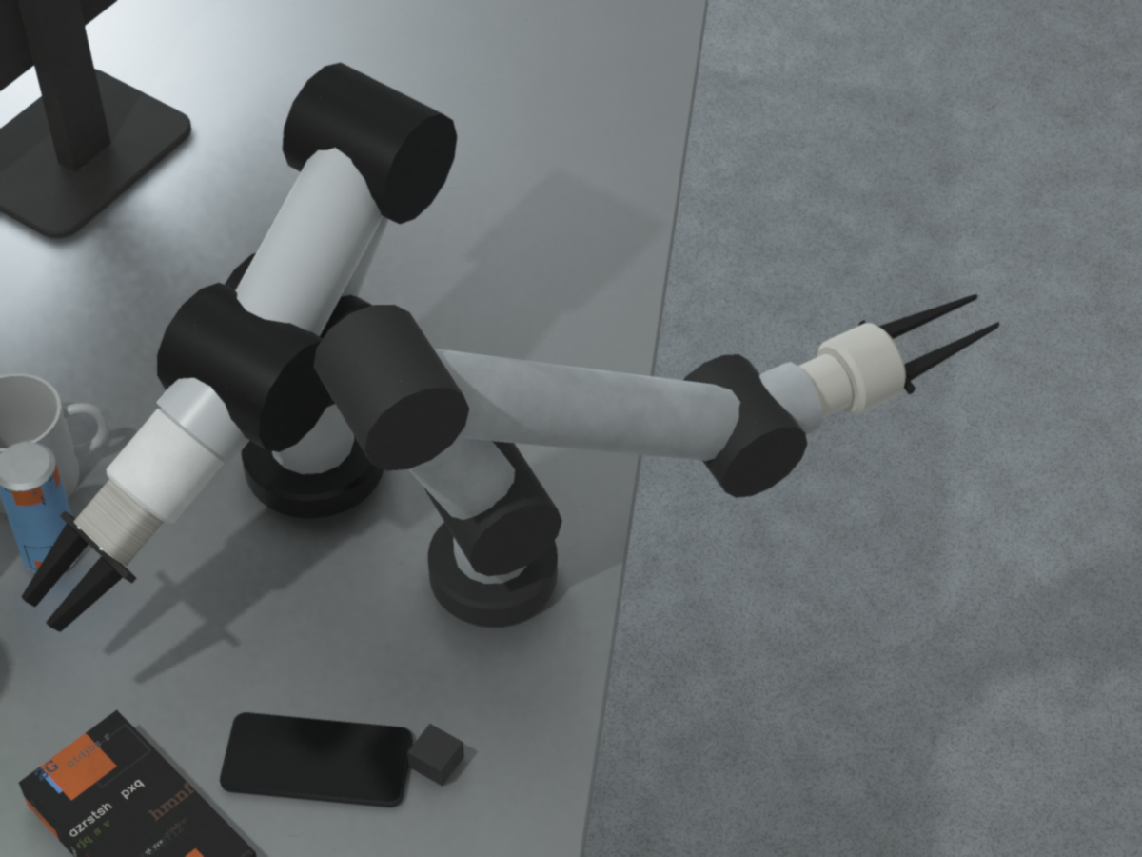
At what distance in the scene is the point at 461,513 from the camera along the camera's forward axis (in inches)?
68.23

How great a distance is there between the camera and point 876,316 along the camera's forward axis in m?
3.159

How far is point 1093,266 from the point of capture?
3.232 meters

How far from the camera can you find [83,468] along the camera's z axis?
6.380 ft

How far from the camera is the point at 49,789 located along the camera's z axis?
1.683m

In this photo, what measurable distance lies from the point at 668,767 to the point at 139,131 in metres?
1.055

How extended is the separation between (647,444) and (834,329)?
4.685 ft

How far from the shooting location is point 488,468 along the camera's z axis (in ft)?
5.583

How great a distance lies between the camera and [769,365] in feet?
10.154

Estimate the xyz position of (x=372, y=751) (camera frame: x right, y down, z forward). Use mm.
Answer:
(-168, 274, 1747)

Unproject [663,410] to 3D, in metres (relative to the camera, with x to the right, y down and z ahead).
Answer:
(0.079, -0.015, 1.758)

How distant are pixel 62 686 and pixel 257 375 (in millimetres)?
366

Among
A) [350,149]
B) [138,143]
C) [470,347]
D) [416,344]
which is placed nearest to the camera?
[416,344]

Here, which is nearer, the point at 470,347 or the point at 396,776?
the point at 396,776

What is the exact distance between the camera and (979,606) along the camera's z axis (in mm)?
2824

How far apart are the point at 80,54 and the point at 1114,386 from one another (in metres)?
1.665

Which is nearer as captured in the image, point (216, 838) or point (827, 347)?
point (216, 838)
